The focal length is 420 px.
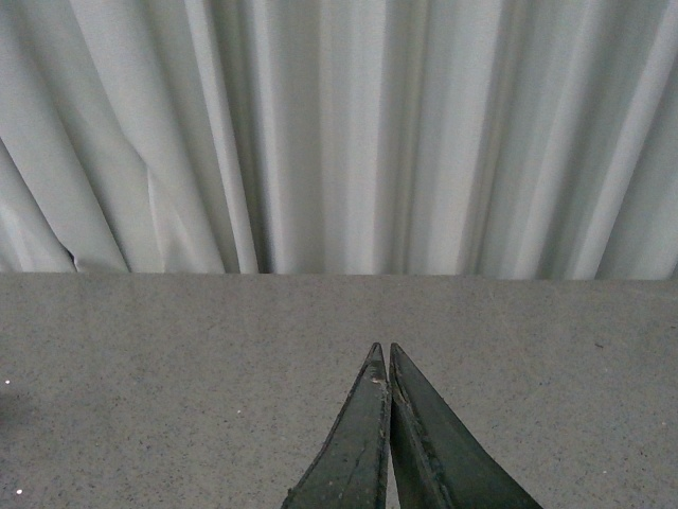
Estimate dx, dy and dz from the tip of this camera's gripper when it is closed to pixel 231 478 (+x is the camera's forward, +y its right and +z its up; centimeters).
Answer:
(26.6, -10.2, -16.9)

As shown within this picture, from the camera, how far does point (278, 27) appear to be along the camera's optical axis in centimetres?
49.0

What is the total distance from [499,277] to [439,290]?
0.462 feet

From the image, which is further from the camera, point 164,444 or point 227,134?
point 227,134

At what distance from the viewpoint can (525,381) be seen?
461mm

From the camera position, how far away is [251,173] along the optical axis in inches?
23.82

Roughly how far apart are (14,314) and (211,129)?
36.9cm

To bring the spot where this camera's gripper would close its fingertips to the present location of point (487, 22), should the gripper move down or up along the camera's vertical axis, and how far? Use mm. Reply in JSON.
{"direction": "up", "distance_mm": 294}

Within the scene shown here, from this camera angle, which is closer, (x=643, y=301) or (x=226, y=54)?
(x=226, y=54)

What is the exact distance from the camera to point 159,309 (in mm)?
579

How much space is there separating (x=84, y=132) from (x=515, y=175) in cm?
60.2

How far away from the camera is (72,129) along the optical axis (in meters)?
0.55

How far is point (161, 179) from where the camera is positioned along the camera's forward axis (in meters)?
0.56

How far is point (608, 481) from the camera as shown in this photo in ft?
1.19

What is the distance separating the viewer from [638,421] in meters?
0.41

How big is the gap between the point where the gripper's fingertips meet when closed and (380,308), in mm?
484

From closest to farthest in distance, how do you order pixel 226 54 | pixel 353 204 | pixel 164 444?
1. pixel 164 444
2. pixel 226 54
3. pixel 353 204

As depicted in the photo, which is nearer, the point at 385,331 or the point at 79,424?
the point at 79,424

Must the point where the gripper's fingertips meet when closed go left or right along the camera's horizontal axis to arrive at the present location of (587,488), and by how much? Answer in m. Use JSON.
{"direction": "right", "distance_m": 0.204}

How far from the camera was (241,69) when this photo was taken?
53.0 centimetres

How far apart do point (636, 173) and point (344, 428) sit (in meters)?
0.70

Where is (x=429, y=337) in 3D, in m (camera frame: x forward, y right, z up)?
(0.526, 0.112, -0.097)

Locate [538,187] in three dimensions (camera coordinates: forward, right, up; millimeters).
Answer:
(584, 277, 101)

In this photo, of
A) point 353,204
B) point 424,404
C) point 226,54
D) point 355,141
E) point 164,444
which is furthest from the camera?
point 353,204

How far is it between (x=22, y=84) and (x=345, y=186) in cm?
41.6

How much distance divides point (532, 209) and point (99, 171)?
2.018 feet

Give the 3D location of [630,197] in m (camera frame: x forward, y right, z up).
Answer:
(0.620, 0.432, 0.092)
